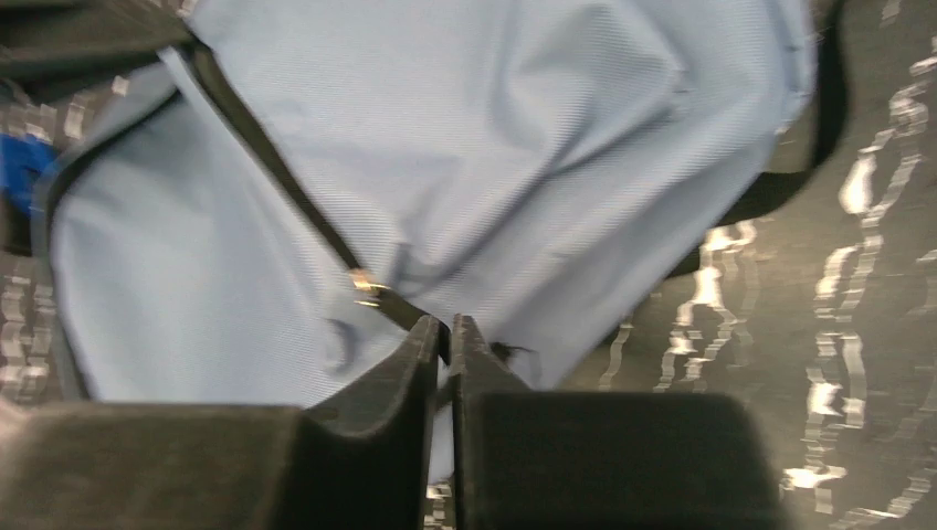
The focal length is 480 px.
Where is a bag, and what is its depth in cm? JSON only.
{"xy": [411, 159], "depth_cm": 19.9}
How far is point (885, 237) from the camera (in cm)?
21.8
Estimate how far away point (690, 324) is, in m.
0.248
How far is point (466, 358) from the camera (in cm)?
9.8
